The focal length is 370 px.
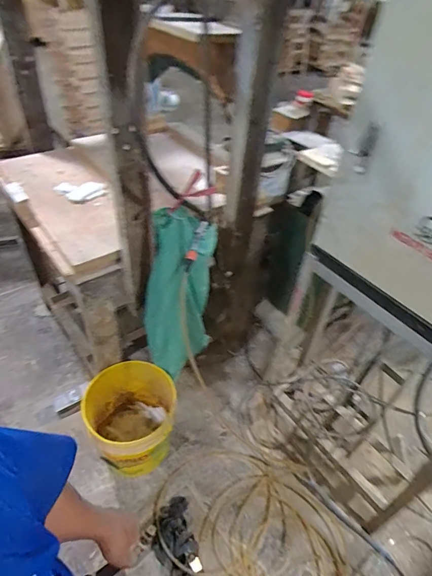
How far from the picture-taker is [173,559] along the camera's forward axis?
1.22 metres

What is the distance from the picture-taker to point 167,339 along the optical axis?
1327 mm

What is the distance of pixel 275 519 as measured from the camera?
136.0cm

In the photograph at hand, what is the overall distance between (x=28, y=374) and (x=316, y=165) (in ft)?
6.08

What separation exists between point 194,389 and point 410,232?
1238mm

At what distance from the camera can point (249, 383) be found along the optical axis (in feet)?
5.82

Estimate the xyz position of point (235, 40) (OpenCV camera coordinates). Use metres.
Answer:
(0.052, -0.674, 0.999)

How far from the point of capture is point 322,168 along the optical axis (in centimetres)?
203.3

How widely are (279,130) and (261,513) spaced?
2.10 m

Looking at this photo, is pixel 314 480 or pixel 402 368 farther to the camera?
pixel 314 480

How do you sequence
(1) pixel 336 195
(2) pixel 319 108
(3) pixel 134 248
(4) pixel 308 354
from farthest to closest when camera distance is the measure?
1. (2) pixel 319 108
2. (4) pixel 308 354
3. (3) pixel 134 248
4. (1) pixel 336 195

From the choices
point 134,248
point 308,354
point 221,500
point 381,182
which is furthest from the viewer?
point 308,354

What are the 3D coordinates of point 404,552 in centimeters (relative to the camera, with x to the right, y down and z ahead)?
(67.3, 94.2, 130.6)

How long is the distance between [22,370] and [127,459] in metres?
0.80

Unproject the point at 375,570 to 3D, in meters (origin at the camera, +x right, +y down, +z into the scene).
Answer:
(0.553, 0.977, 1.267)

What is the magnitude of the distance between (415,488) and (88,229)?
1.29m

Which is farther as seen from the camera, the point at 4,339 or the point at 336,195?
the point at 4,339

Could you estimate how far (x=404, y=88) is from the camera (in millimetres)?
721

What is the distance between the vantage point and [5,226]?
2.44m

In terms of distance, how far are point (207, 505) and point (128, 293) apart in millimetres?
853

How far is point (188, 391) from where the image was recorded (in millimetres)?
1730

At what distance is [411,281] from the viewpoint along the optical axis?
2.927 ft

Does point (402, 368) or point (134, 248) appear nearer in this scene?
point (134, 248)
